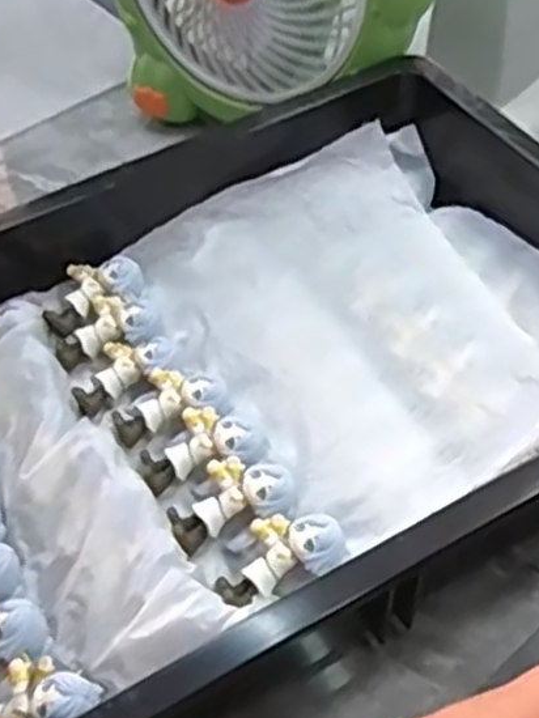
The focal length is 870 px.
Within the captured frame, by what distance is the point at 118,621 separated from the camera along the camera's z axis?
382mm

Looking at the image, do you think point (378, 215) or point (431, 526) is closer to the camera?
point (431, 526)

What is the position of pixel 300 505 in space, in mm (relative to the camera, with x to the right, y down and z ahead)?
(15, 74, 429)

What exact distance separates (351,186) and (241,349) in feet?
0.45

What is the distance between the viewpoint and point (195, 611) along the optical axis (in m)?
0.37

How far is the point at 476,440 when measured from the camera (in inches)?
17.62

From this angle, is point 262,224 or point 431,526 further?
point 262,224

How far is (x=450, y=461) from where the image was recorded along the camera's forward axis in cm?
44.1

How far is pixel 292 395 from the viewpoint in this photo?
1.569 feet

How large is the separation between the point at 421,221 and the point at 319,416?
160mm

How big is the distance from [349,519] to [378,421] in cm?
6.5

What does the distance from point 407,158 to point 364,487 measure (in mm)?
261

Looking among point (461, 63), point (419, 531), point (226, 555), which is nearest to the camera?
point (419, 531)

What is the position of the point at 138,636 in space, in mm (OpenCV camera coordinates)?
(-58, 122, 372)

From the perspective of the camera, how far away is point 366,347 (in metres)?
0.50

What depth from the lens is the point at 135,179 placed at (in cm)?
54.4

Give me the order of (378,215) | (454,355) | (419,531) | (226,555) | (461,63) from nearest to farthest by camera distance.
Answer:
(419,531) < (226,555) < (454,355) < (378,215) < (461,63)

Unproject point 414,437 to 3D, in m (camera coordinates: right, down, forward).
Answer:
(0.076, 0.042, 0.455)

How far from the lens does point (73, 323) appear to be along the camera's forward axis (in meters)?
0.53

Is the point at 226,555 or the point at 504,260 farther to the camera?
the point at 504,260

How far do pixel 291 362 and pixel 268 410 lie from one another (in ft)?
0.12

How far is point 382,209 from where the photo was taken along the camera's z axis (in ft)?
1.83

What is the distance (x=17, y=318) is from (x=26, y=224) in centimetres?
5.7
